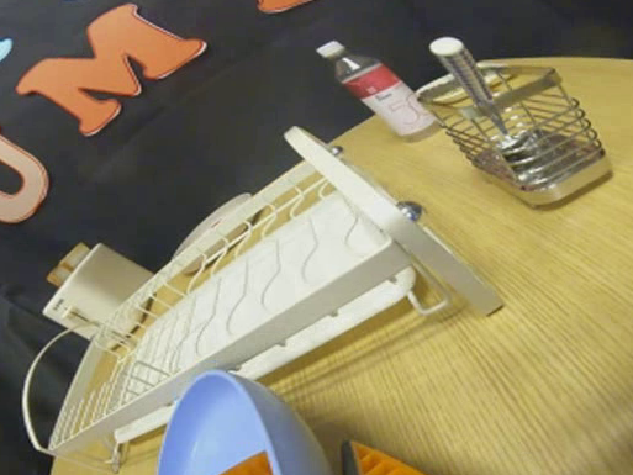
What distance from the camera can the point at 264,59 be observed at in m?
0.70

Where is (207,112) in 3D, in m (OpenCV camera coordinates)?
(-0.207, -0.289, 0.745)

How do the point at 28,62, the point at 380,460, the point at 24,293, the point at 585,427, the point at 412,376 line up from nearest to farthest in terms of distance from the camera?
the point at 380,460 → the point at 585,427 → the point at 412,376 → the point at 28,62 → the point at 24,293

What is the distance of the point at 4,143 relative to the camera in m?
0.69

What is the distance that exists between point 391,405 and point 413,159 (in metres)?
0.32

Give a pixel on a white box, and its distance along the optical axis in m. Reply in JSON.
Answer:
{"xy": [95, 289], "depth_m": 0.611}

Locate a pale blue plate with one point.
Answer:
(227, 429)

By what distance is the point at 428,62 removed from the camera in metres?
0.73

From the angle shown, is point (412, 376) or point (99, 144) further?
point (99, 144)

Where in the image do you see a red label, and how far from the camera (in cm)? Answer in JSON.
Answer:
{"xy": [375, 84], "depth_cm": 44.8}

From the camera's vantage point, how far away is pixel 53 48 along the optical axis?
0.61 m

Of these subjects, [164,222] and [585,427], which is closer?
[585,427]

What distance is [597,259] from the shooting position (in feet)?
0.66

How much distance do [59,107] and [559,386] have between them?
0.93m

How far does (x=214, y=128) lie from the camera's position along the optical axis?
0.77 m

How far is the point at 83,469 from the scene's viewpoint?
0.40 m

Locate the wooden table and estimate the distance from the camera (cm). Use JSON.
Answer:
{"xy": [616, 317], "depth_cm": 16.6}

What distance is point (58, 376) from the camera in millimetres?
903

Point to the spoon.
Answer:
[471,80]

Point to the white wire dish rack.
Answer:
[259,299]

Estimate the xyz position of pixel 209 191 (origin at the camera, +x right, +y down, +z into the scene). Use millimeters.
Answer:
(-224, -116, 833)

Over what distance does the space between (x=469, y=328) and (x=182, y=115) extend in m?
0.71

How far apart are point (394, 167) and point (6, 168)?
844 mm
